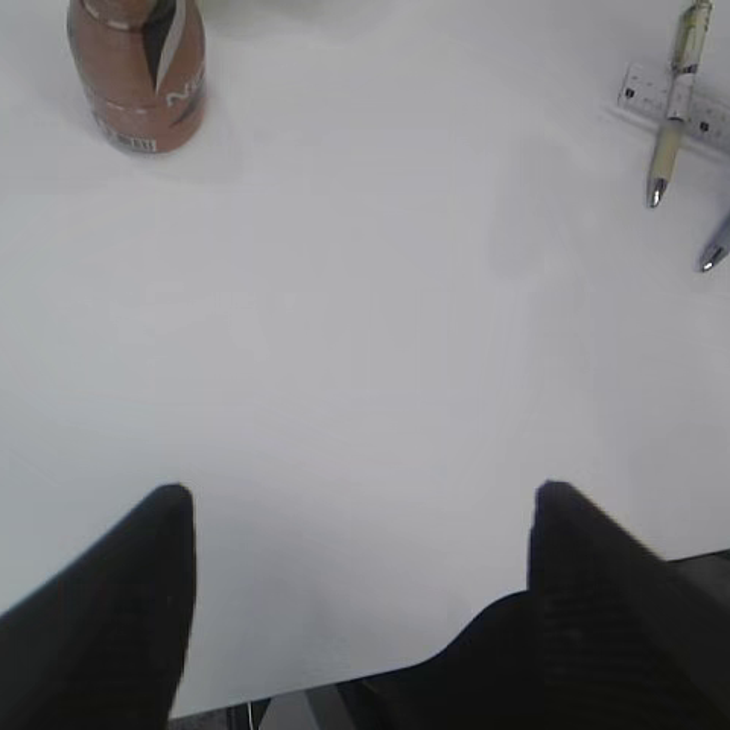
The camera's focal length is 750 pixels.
Question: how far ahead along the gripper direction is the coffee bottle seen at <139, 49>
(Unit: centimeters) A rough figure will do. Don't use digits.
Answer: Twenty-two centimetres

Question: You're looking through the wrist camera. How would you move to aim straight at the coffee bottle seen at <139, 49>, in centimeters? A rough figure will do. Don't use digits.
Answer: Nine centimetres left, seven centimetres up

